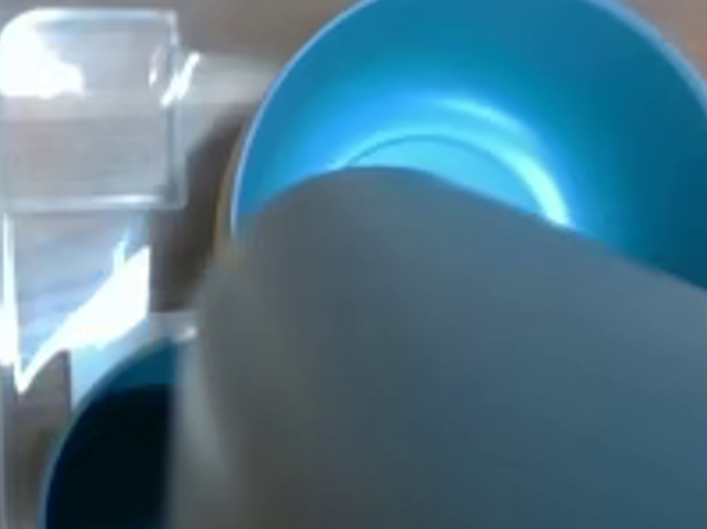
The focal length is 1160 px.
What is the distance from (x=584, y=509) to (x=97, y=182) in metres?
0.377

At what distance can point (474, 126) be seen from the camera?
17.10 inches

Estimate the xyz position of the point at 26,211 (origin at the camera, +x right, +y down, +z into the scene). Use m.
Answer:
(-0.122, -0.020, 0.422)

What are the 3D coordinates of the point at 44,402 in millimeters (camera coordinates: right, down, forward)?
(-114, 51, 414)

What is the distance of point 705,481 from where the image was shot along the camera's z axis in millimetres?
74

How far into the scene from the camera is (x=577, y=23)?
403 mm

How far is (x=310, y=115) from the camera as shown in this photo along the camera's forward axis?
0.396m

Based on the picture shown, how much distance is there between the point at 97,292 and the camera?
42.5 centimetres

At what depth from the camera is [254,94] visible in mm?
455

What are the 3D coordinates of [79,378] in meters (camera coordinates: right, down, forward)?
(-0.102, 0.042, 0.418)

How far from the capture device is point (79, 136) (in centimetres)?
43.2

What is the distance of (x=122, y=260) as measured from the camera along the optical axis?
16.93 inches

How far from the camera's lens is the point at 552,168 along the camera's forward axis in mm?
441
